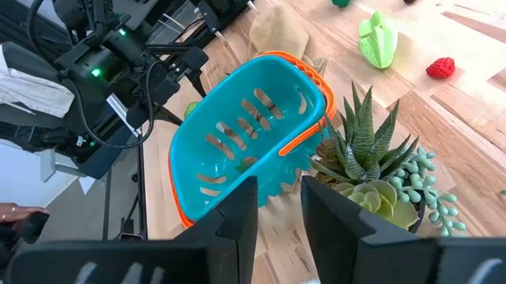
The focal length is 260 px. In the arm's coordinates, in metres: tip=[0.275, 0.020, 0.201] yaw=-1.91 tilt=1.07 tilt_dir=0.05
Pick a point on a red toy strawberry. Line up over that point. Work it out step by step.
Red toy strawberry: at (439, 70)
Spot straight below the gripper: (388, 257)
Error right in the image ~ 0.109 m
Error up in the image ~ 0.185 m
Image right, in the arm's axes = (cos(yaw), sin(yaw)) = (cos(-1.91), sin(-1.91)) = (-0.333, -0.943)
Image up, in the arm's axes = (-sin(yaw), cos(yaw)) = (0.943, -0.333)
Move = error right * image right + error up * image up = 0.109 * (-0.333, -0.943) + 0.185 * (0.943, -0.333) = (0.138, -0.164) m
Goal = tip + move = (0.275, 0.020) + (0.138, -0.164) = (0.413, -0.144) m
Distance to move = sqrt(0.138**2 + (-0.164)**2) = 0.214 m
Already lined up (within 0.02 m)? 0.214 >= 0.02, so no
